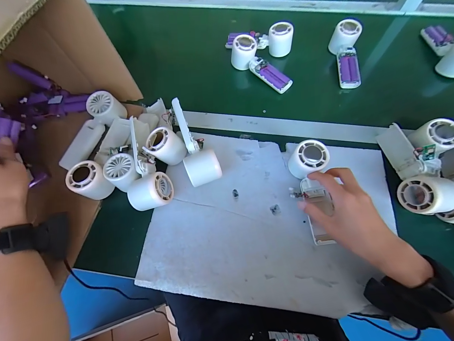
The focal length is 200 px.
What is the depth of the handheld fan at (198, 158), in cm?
37.1
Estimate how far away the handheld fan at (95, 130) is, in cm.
40.8
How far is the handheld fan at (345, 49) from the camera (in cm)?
48.2
